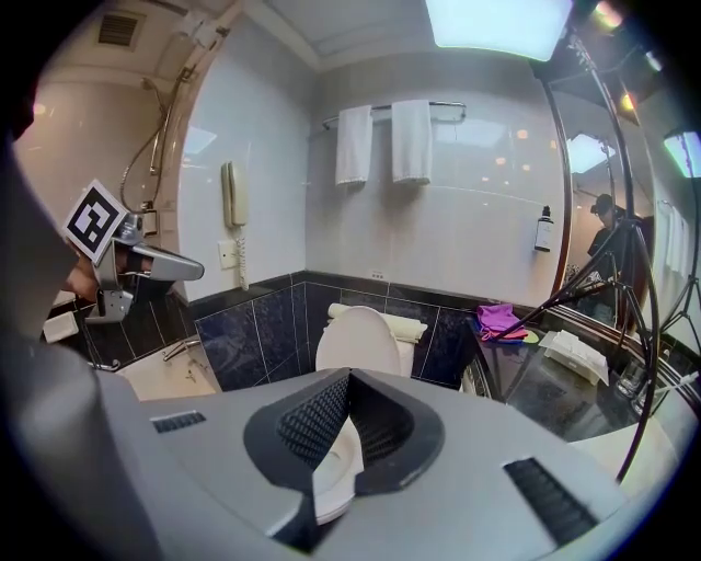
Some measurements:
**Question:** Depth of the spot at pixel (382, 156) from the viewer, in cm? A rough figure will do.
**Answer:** Roughly 58 centimetres.

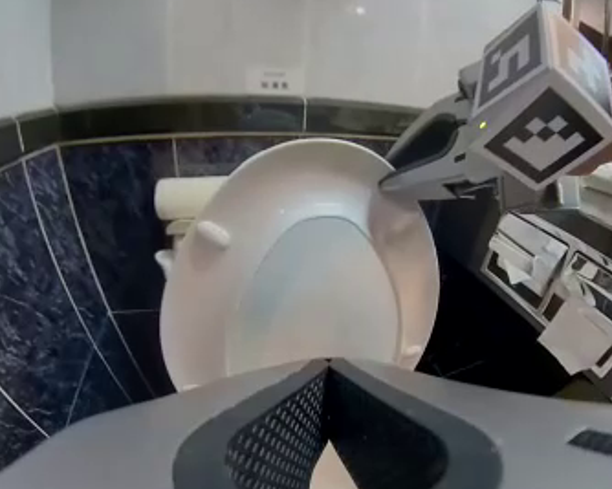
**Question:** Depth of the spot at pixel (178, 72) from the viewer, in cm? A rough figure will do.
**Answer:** Roughly 40 centimetres.

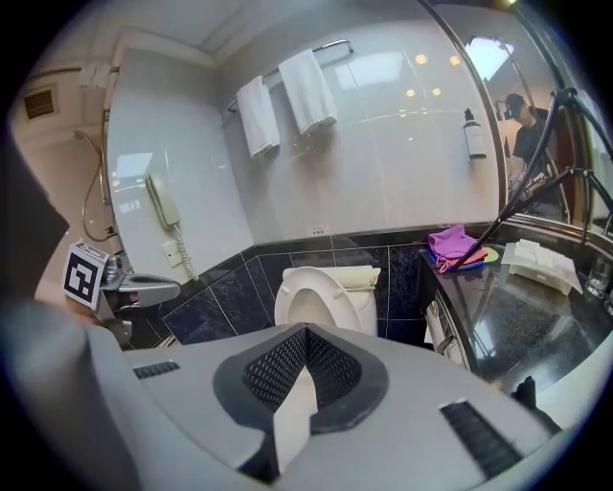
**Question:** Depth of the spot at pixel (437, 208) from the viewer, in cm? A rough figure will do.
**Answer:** Roughly 40 centimetres.

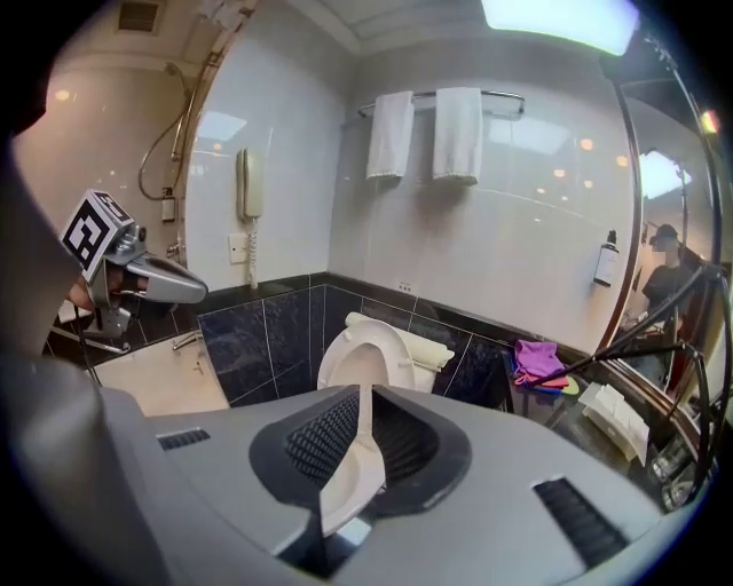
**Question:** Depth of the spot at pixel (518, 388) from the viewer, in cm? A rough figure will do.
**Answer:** Roughly 34 centimetres.

